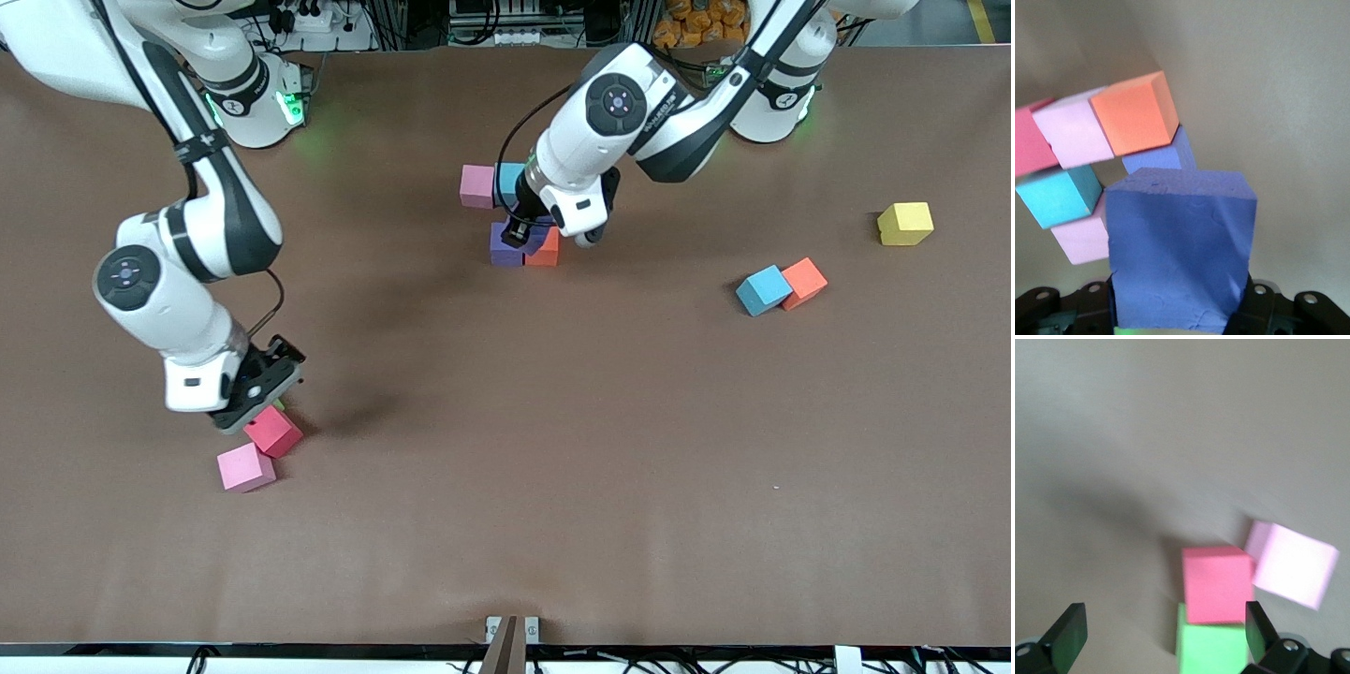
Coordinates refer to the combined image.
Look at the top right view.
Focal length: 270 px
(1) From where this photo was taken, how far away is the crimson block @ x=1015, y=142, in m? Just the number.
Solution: 0.283
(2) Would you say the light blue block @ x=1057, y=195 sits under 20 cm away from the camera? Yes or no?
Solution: no
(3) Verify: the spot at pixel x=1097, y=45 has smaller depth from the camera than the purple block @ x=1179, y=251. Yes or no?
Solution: no
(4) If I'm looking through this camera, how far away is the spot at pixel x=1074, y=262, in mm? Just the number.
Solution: 350
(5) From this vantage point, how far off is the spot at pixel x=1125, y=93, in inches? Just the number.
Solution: 9.6
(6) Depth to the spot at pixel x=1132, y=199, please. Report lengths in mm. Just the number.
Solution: 105
